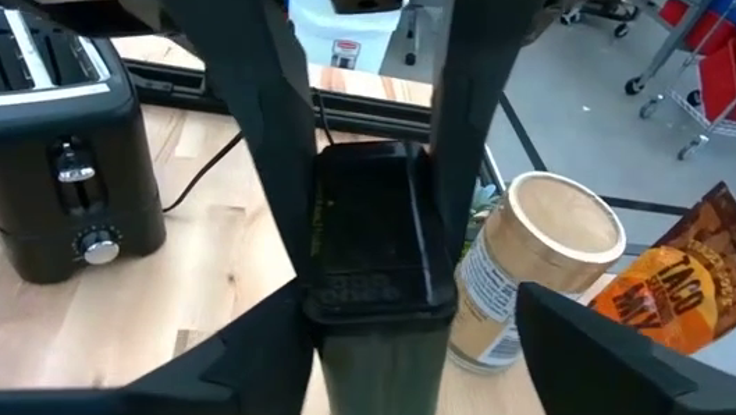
Checking: how far is the point at (x=598, y=401) from my camera right now?
(1) 0.14 metres
(2) 0.04 metres
(3) 0.07 metres

3

Camera distance of the point at (x=374, y=302)?
(1) 0.09 metres
(2) 0.04 metres

1

Find the depth of the point at (x=27, y=298).
(1) 1.83 metres
(2) 0.17 metres
(3) 0.83 metres
(4) 0.38 metres

4

Which is closer to where the photo was taken from, the point at (x=543, y=134) or the point at (x=405, y=243)?
(1) the point at (x=543, y=134)
(2) the point at (x=405, y=243)

2

What's the as-the-crow-flies distance from the point at (x=302, y=249) to the point at (x=402, y=167)?
(1) 0.06 metres
(2) 0.03 metres

2

